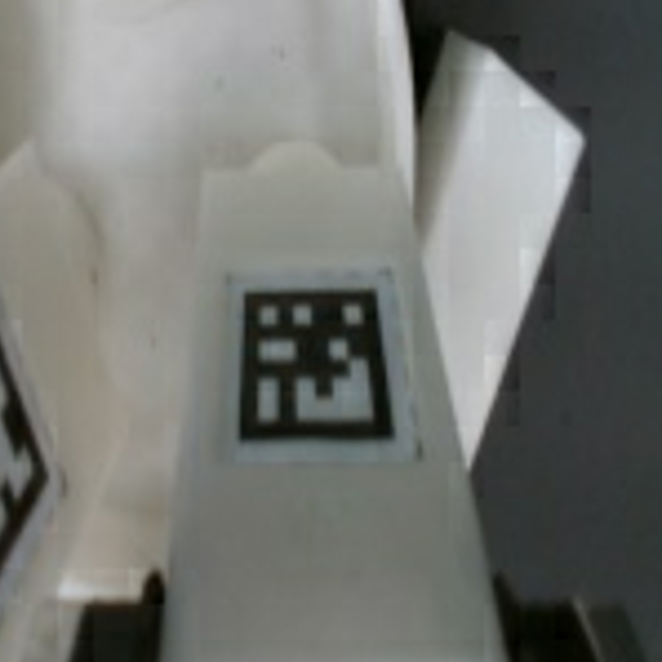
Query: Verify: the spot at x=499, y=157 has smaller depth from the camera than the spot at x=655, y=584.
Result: yes
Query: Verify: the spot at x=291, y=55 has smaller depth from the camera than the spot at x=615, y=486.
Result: yes
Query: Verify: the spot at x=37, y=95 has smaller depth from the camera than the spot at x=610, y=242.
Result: yes
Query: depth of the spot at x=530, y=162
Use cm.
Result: Somewhere near 13.3cm.
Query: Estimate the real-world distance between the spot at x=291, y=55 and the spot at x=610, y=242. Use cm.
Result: Roughly 8.0cm in a straight line.
